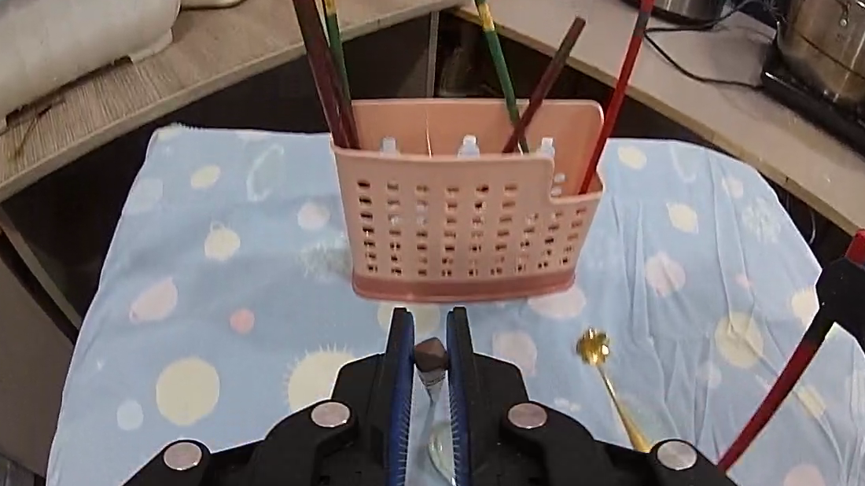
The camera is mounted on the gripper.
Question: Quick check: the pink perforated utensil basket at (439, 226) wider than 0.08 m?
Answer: yes

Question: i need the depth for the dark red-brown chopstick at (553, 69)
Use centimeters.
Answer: 31.6 cm

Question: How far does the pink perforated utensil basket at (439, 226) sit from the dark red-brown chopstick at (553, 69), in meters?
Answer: 0.133 m

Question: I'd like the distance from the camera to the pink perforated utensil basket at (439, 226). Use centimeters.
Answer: 33.2 cm

